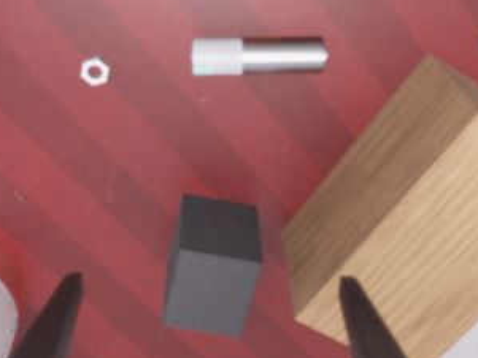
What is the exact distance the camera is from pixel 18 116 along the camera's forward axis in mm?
269

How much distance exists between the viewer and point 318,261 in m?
0.261

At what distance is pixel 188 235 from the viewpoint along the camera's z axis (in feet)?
0.874

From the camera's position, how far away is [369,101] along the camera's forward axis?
27.2 cm

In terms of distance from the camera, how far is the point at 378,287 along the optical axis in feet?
0.817
